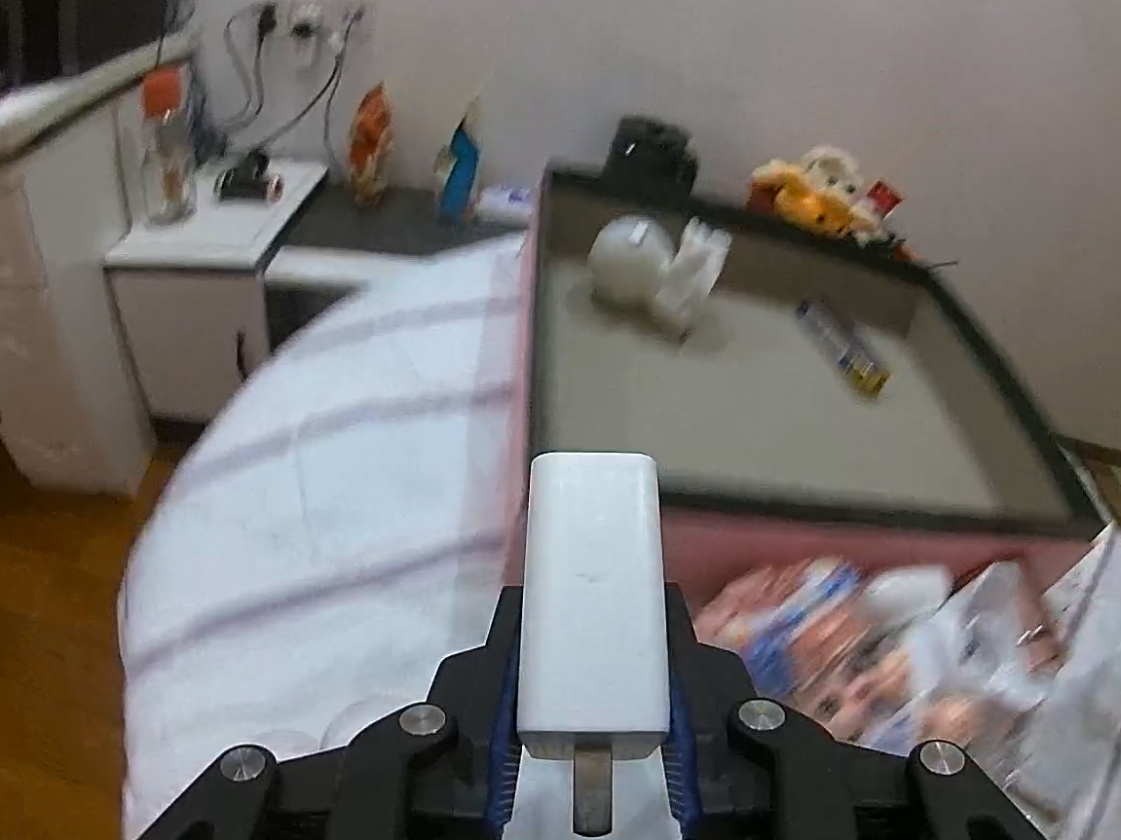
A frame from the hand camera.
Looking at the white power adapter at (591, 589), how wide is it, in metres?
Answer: 0.023
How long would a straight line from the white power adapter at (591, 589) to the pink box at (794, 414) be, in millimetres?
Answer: 230
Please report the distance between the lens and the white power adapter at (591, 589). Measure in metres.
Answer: 0.095
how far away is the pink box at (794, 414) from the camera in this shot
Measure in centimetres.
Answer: 29.4
